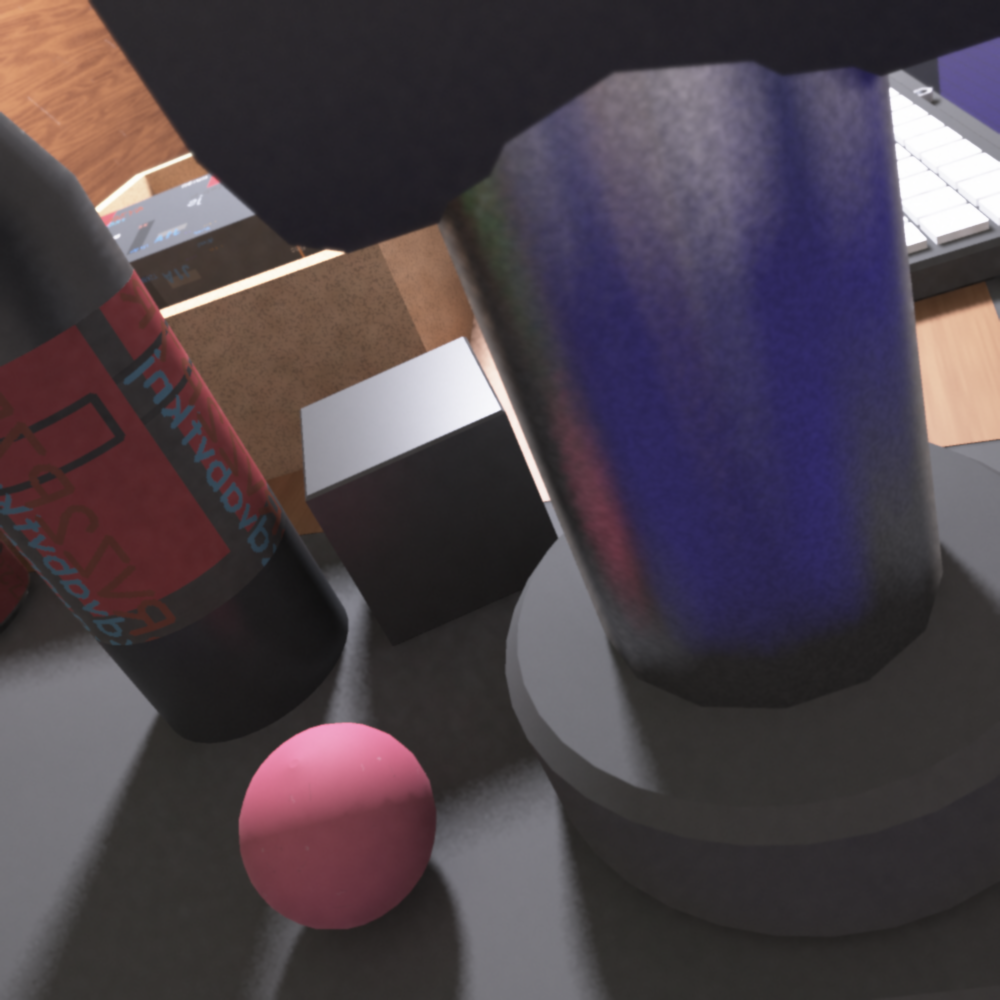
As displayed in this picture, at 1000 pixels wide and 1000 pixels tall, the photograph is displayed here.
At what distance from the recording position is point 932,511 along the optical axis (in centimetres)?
15.0

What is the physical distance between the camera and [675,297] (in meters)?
0.108

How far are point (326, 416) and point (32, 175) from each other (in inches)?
3.78

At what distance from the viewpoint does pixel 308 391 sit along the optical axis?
339 millimetres

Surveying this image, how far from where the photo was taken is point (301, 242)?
0.379 ft

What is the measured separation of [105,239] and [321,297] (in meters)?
0.119

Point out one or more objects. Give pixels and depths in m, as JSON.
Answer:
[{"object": "ball", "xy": [337, 826], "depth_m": 0.165}]

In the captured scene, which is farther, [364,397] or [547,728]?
[364,397]

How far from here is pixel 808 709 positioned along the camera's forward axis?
147 millimetres

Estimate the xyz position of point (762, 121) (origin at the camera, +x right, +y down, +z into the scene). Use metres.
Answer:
(0.029, -0.041, 0.098)

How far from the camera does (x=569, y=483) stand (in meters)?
0.138

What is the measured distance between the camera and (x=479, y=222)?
114 mm

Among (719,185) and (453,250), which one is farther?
(453,250)

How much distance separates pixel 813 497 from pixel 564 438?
1.42 inches

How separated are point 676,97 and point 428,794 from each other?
137mm

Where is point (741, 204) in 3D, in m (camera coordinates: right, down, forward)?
(0.027, -0.034, 0.102)

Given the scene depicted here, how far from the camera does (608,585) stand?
0.150 meters
